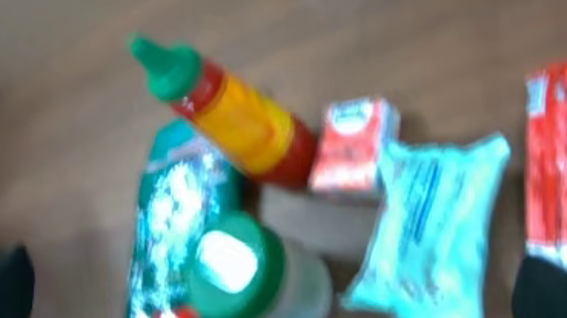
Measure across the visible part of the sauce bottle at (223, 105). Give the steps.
Actual span ≈ 4.4 cm
Edges: (202, 132), (243, 82)
Span in pixels = √((243 − 202)² + (132 − 82)²) = 65 px
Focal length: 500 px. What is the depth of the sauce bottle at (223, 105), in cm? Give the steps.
Distance = focal length × actual span ÷ span in pixels = 500 × 4.4 ÷ 65 = 33.8 cm
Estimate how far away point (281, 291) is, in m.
0.293
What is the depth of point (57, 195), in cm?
63.4
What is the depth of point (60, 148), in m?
0.696
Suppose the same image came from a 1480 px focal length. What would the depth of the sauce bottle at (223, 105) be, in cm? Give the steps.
Distance = focal length × actual span ÷ span in pixels = 1480 × 4.4 ÷ 65 = 100.2 cm
